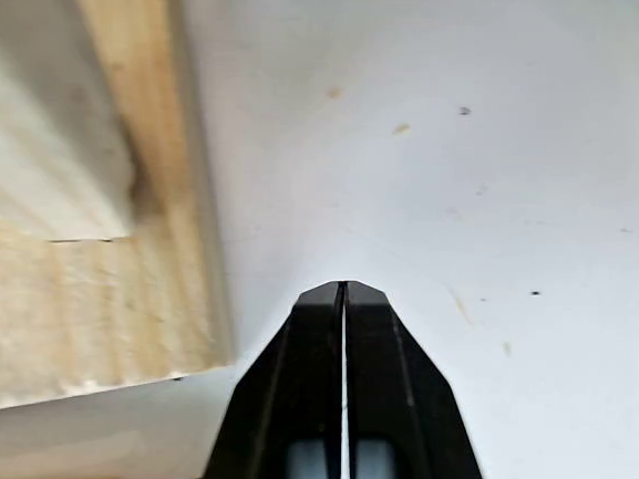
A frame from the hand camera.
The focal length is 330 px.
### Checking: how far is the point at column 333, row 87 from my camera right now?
13.9 centimetres

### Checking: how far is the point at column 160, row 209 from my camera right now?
11.1 centimetres

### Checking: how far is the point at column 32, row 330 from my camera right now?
10.4 centimetres

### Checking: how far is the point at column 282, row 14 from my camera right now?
14.5 centimetres

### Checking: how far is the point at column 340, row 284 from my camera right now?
9.3 centimetres

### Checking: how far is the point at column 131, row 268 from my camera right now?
11.0 centimetres

